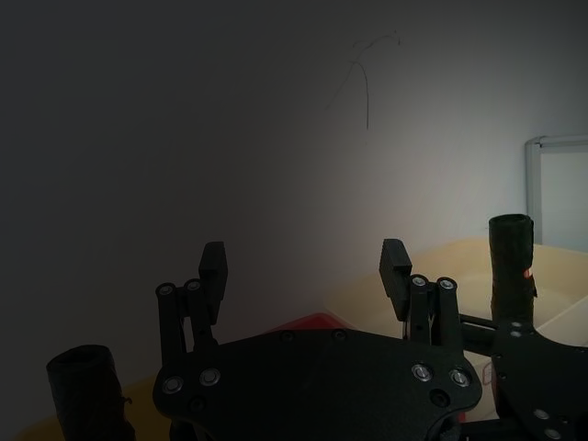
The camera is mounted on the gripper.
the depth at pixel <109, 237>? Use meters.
It's roughly 0.436m from the lens.
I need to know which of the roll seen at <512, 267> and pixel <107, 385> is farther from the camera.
It would be the roll seen at <512, 267>.
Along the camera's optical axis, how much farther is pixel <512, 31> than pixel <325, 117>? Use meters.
0.181m.
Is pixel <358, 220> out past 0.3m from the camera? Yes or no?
Yes
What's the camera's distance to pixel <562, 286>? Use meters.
0.538m or so.
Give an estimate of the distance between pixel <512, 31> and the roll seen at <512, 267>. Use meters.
It comes to 0.541m.
